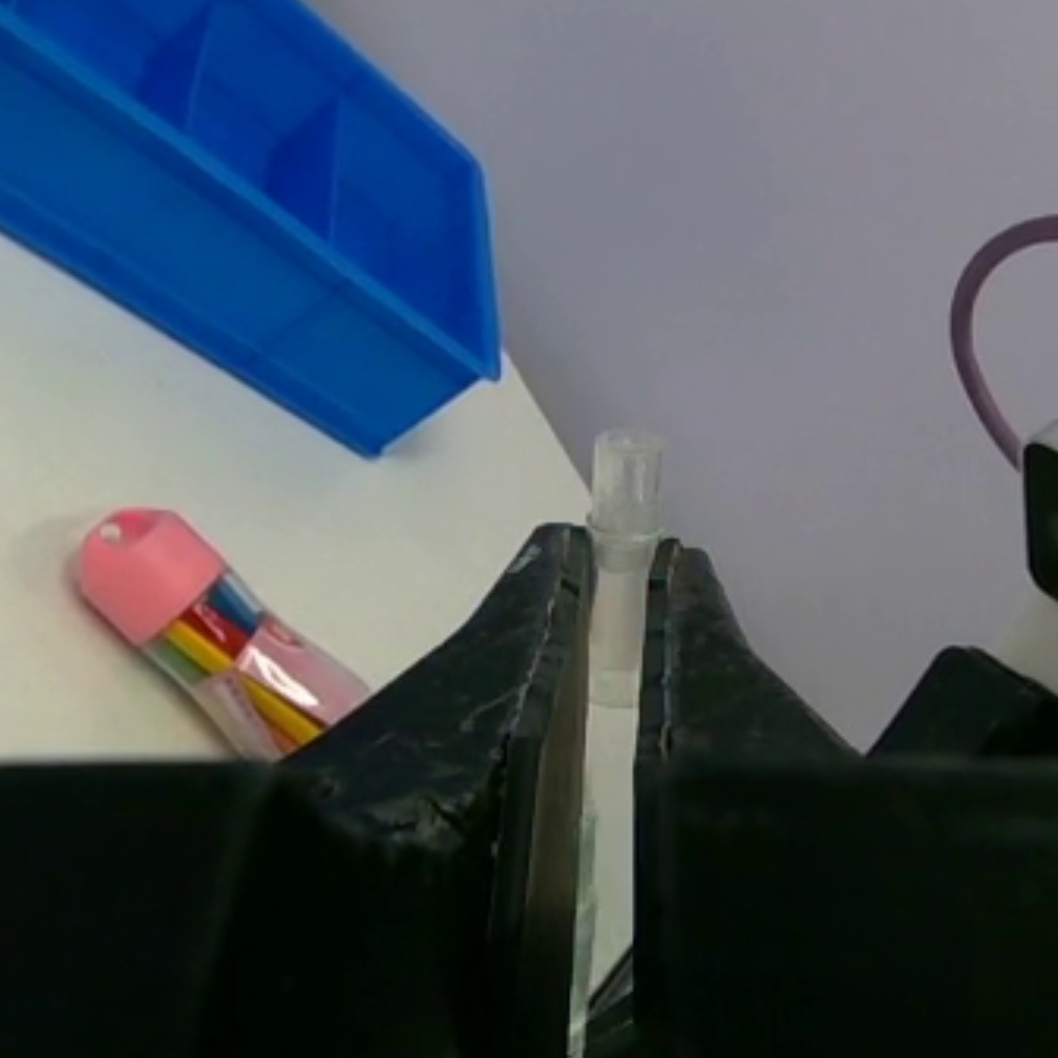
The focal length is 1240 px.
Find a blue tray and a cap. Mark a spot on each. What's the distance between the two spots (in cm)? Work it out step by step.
Blue tray: pixel (86, 111), depth ≈ 46.9 cm
Cap: pixel (149, 568), depth ≈ 42.6 cm
Offset across the image ≈ 17.5 cm
Depth offset = 46.9 − 42.6 = 4.3 cm
Straight-line distance = √(offset across the image² + depth offset²) = √(17.5² + 4.3²) = 18.0 cm
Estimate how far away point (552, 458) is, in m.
0.80
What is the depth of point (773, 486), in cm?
81.1
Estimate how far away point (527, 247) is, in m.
0.85
